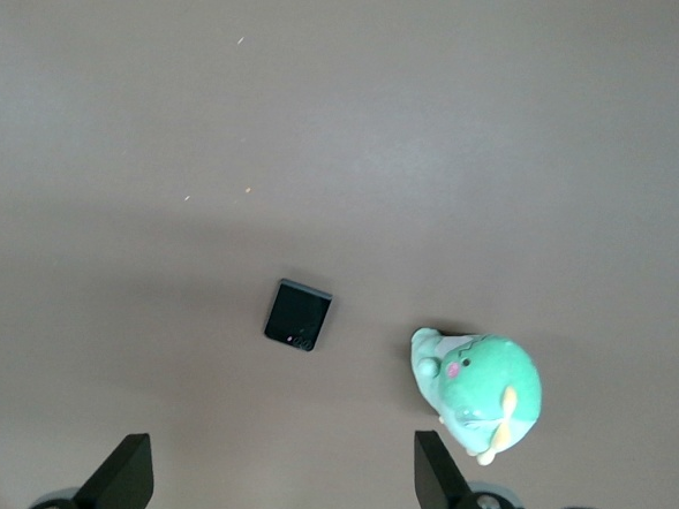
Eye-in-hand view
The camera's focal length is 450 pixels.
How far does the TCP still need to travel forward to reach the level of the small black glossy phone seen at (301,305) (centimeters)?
43.1 centimeters ahead.
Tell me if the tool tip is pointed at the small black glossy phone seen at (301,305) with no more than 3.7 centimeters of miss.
Yes
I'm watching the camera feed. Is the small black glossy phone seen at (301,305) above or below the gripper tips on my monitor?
The small black glossy phone seen at (301,305) appears above the gripper tips in the photo.
